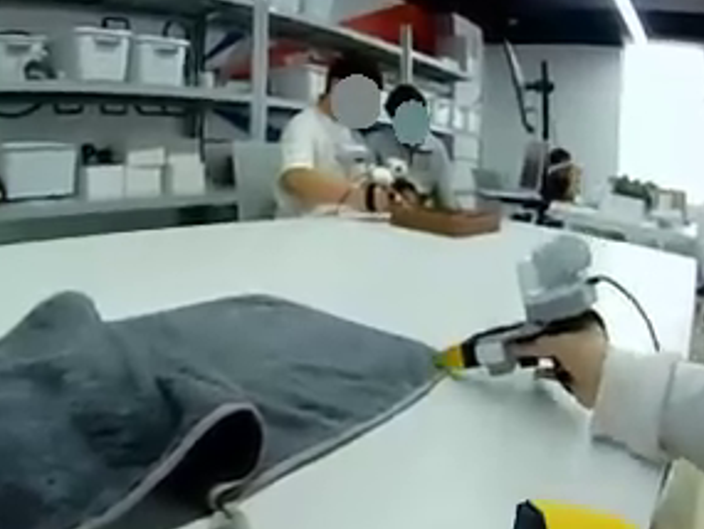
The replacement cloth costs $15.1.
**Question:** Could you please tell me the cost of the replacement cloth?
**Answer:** $15.1

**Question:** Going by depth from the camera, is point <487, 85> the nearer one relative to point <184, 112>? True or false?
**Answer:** false

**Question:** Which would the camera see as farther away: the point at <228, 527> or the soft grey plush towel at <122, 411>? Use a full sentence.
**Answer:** Seen from the camera, of the point at <228, 527> and the soft grey plush towel at <122, 411> the further one is the soft grey plush towel.

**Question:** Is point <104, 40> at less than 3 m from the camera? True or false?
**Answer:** true

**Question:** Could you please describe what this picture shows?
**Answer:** A hand holding a yellow-tipped gripper device grasps the corner of a grey towel on a white table, while two people sit across from it in front of shelves filled with white bins.

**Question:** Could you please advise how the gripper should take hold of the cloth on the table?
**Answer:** Pinch it gently by a corner.

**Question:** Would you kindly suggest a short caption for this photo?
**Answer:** Handling a grey towel in a workshop

